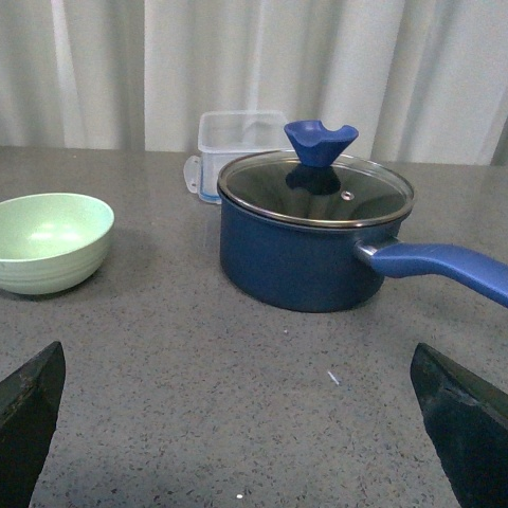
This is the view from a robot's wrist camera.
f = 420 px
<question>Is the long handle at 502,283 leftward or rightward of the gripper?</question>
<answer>right</answer>
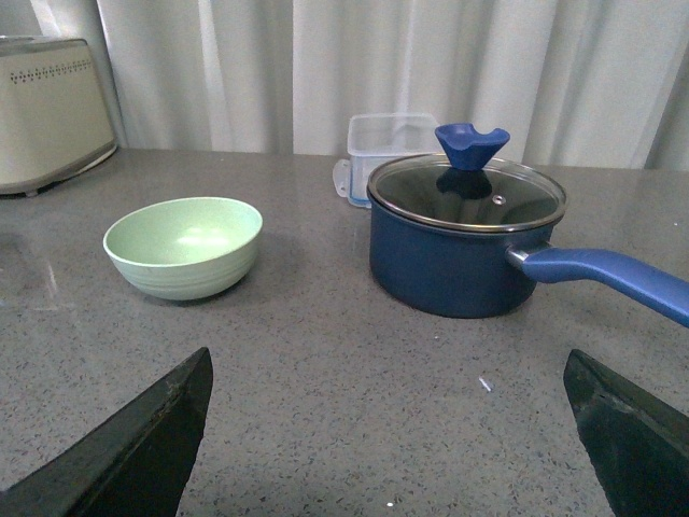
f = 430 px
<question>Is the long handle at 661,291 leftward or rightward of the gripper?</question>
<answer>right</answer>
